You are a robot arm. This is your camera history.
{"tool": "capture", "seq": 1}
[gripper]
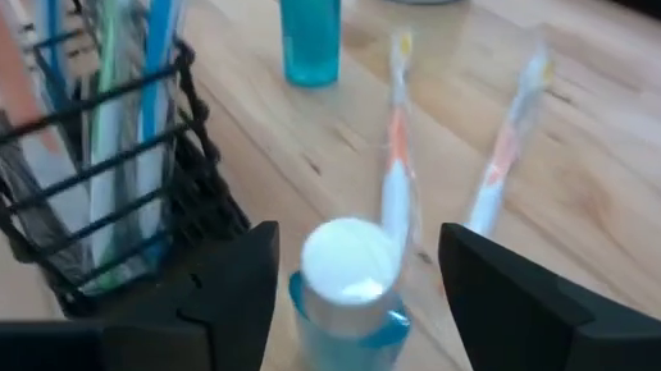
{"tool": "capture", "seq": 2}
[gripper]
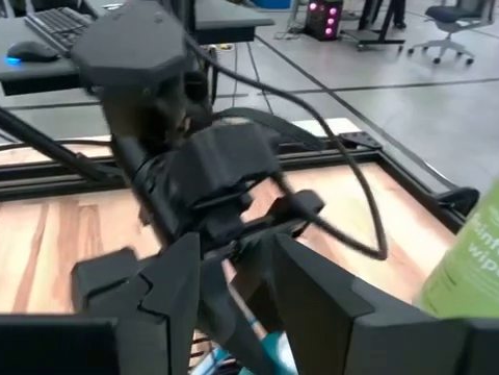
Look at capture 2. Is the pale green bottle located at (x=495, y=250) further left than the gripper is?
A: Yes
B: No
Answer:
B
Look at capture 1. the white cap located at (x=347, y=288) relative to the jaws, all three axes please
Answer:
left: 0.004 m / down: 0.005 m / back: 0.014 m
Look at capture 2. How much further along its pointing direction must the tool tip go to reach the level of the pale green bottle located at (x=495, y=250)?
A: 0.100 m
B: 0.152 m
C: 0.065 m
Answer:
B
